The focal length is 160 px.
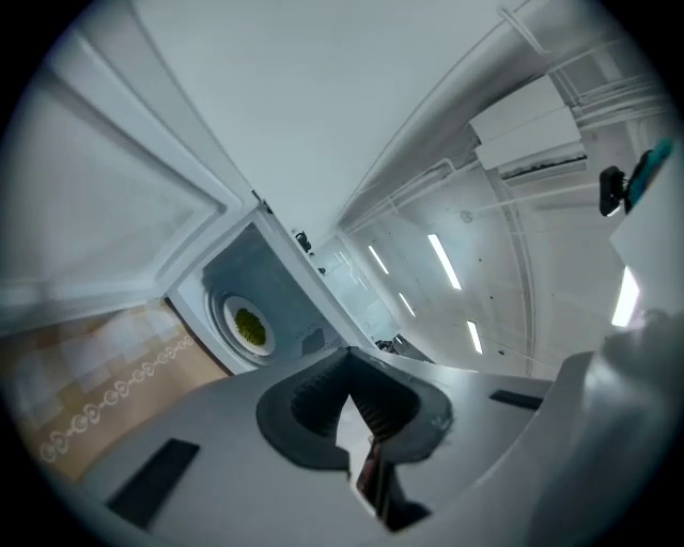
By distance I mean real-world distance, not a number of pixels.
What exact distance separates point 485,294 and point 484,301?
0.263 m

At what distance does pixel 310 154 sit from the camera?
2.341 ft

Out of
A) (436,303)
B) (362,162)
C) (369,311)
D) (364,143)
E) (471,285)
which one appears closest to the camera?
(364,143)

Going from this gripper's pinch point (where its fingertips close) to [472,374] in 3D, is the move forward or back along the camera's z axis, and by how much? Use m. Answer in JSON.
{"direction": "back", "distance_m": 0.051}

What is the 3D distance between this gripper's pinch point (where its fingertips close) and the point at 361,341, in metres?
0.187

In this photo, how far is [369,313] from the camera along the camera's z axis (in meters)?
5.806

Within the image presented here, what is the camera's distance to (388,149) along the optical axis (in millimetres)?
1245

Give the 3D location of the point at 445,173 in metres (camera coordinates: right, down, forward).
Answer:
(1.139, -1.112, 1.484)

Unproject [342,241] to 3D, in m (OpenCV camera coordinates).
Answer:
(-0.055, -0.960, 5.130)

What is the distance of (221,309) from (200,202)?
0.223 m

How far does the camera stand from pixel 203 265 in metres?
0.218

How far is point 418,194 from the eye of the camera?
2004mm

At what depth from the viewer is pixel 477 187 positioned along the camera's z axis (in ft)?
5.878

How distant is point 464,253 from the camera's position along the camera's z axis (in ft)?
9.153

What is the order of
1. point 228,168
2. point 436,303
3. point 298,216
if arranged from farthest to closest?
point 436,303 → point 298,216 → point 228,168

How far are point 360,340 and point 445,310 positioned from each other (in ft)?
17.470

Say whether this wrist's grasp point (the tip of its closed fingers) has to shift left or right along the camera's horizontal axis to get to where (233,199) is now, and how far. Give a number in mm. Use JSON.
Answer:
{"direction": "left", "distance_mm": 136}

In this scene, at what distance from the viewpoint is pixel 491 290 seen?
263.3cm

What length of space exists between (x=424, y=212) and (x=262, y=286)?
11.338 feet

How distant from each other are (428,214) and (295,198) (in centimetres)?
285.9

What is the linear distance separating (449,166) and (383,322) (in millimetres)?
5583

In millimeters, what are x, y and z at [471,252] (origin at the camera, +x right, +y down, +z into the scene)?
(2448, -367, 2618)

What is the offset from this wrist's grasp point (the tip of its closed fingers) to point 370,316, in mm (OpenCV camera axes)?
(963, 1629, 5731)

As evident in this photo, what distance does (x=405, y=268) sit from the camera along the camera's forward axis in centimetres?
502.5

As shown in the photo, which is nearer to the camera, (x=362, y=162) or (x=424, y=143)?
(x=362, y=162)

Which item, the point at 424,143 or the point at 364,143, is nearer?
the point at 364,143

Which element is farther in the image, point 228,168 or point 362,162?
point 362,162
